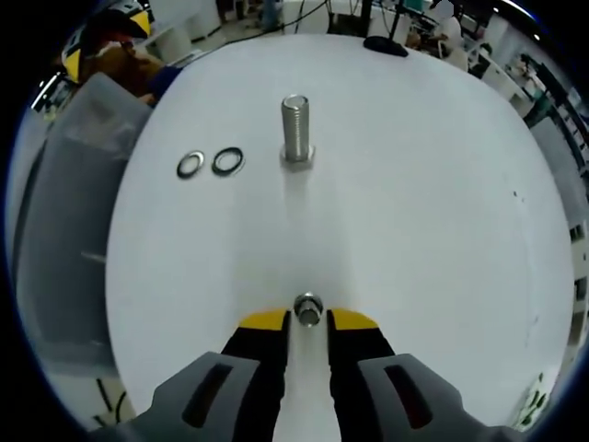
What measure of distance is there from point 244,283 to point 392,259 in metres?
0.120

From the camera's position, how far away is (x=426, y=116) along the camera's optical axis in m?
0.203

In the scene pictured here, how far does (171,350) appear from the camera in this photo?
0.395 ft

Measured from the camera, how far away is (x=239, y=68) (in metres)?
0.248

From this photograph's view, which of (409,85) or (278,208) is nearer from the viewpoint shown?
(278,208)

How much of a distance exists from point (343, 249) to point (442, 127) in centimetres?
23.3

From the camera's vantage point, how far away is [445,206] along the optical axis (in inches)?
6.28

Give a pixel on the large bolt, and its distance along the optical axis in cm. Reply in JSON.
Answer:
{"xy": [294, 127], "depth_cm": 12.6}

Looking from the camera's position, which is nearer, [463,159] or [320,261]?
[320,261]

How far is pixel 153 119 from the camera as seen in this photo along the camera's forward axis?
0.718ft

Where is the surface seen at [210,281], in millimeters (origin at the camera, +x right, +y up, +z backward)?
(-75, -47, -142)

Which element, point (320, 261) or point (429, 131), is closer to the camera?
point (320, 261)

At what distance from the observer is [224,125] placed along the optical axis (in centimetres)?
19.7

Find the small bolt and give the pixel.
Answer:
[308,308]

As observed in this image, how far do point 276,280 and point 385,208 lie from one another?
10.9 cm

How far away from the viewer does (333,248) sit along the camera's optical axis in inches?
5.90

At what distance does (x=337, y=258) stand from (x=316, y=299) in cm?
3.6

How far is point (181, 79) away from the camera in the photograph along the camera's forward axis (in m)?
0.258

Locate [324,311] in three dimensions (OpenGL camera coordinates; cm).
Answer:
(1.7, -6.6, -13.4)
